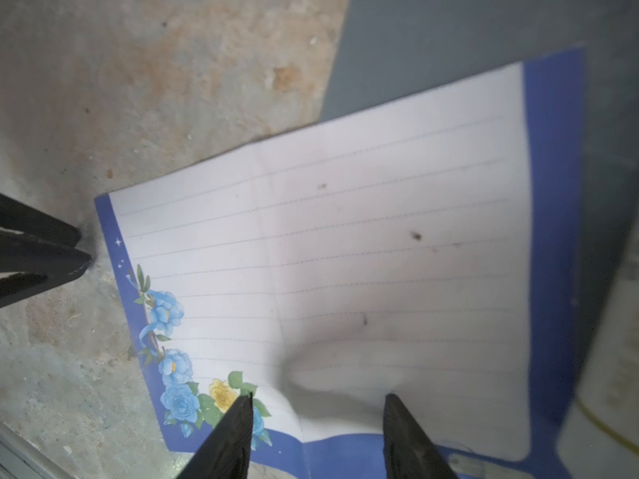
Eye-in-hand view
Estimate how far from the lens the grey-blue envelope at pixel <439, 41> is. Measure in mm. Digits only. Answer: 70
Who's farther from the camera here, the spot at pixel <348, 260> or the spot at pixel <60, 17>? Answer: spot at pixel <60, 17>
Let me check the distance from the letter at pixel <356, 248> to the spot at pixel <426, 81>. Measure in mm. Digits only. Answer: 45
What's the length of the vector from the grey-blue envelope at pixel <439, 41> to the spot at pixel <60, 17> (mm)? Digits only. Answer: 141
